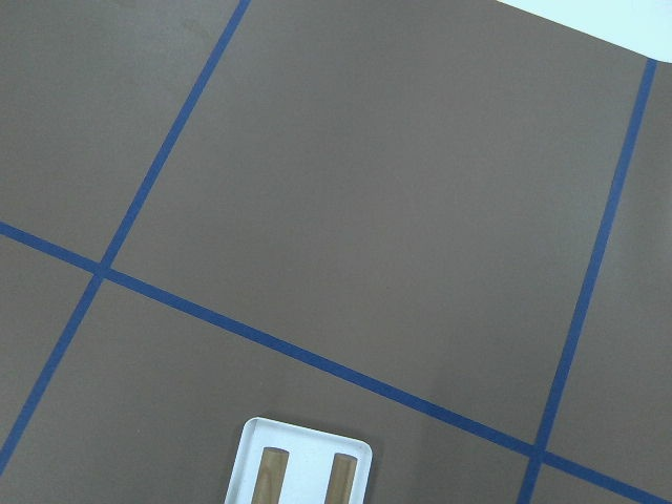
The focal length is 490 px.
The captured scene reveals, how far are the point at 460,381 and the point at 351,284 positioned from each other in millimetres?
123

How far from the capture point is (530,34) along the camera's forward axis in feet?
1.592

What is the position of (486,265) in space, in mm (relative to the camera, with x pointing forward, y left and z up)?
(432, -133, -9)

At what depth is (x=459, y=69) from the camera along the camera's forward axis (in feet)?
1.556

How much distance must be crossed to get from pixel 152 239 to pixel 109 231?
0.039 meters

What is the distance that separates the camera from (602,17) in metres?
0.496

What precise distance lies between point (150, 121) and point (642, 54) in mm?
485

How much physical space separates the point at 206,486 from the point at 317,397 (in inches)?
4.36

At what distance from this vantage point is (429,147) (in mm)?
455

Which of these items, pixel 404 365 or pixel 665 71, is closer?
pixel 404 365

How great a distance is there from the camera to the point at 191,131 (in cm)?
45.3

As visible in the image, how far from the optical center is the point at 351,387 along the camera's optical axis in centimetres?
40.6

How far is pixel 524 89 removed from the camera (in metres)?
0.471

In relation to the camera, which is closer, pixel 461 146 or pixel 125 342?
pixel 125 342

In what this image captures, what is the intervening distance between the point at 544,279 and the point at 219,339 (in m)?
0.286

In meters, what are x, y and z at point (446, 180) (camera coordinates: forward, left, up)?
(0.449, -0.101, 0.069)

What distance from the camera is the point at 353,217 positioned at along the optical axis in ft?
1.437

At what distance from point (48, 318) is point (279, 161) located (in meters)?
0.239

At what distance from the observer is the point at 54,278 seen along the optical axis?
419 millimetres

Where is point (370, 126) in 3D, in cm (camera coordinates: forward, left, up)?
(45.9, -3.2, 12.1)

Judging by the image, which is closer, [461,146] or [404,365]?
[404,365]
